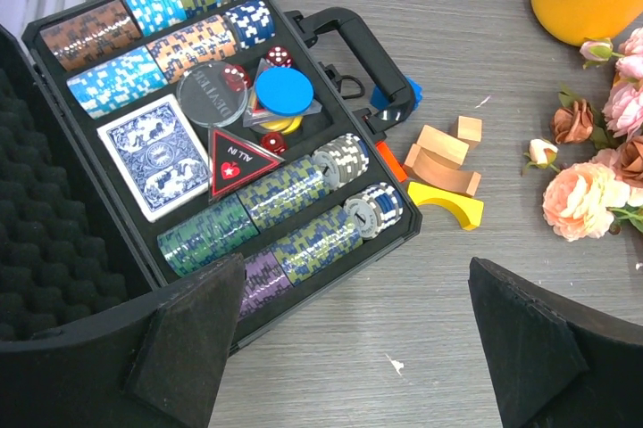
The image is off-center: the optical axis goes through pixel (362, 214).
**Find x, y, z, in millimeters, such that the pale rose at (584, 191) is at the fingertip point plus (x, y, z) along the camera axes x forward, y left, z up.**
(205, -208, 40)

